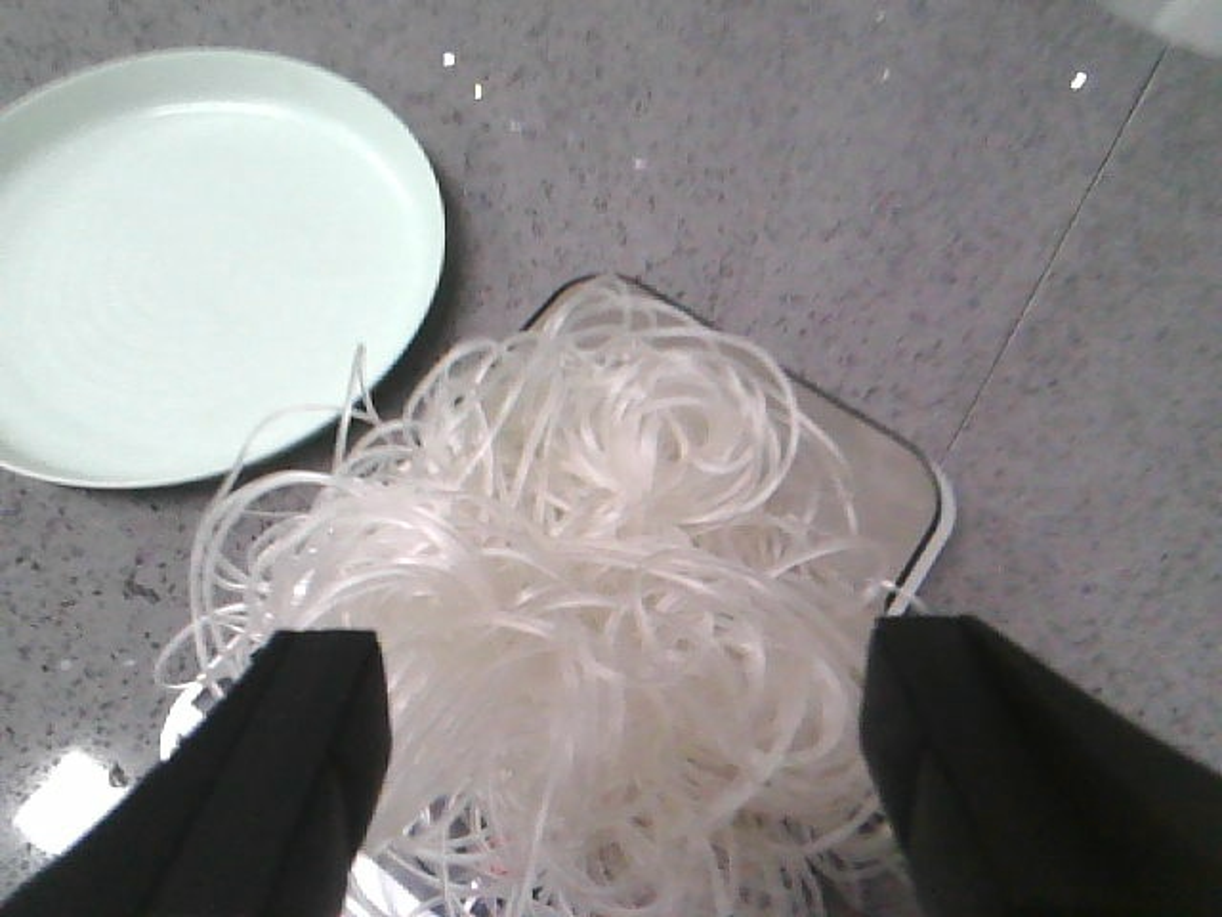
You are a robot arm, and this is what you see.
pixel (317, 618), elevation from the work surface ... 73 mm.
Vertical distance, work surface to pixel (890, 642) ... 191 mm.
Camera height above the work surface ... 288 mm.
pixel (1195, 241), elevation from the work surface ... 0 mm.
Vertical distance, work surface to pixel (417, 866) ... 26 mm.
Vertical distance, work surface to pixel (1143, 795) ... 215 mm.
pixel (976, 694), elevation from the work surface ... 199 mm.
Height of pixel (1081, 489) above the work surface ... 0 mm.
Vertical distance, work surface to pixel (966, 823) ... 206 mm.
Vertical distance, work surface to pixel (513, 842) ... 62 mm.
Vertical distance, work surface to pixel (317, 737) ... 200 mm.
